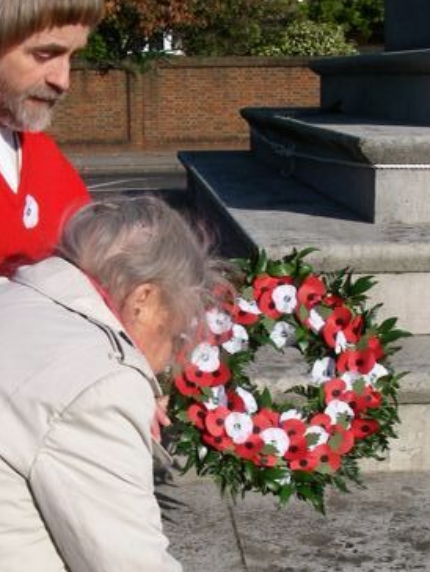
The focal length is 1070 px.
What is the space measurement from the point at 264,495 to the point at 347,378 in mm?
435

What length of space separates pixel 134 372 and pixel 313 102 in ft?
82.7

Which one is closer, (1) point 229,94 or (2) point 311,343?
(2) point 311,343

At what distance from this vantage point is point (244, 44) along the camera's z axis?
28046 mm

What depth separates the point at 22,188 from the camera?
2364 millimetres

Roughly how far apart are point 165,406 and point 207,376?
12.3 inches

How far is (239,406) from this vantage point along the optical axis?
2963mm

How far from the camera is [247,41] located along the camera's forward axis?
92.0ft

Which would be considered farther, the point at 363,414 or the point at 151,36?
the point at 151,36

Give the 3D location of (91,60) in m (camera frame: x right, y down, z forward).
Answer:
(-2.94, -5.36, 25.84)

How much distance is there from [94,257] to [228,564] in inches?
49.6

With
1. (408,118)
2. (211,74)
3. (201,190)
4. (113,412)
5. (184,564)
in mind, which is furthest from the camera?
(211,74)

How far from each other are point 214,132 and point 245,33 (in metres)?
3.56

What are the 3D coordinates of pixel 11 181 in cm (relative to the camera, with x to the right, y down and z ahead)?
(-44, -23, 233)

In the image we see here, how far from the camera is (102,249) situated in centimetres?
174

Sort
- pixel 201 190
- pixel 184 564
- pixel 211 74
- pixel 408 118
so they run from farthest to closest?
pixel 211 74 → pixel 201 190 → pixel 408 118 → pixel 184 564

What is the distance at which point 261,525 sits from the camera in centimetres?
298

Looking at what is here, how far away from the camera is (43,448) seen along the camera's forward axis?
156 centimetres

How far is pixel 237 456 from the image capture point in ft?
9.47

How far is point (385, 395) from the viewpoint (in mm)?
3097

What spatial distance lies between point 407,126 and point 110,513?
3966mm

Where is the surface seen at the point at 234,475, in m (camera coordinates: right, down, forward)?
(0.05, 0.52, 2.90)

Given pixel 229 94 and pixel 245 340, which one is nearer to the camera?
pixel 245 340
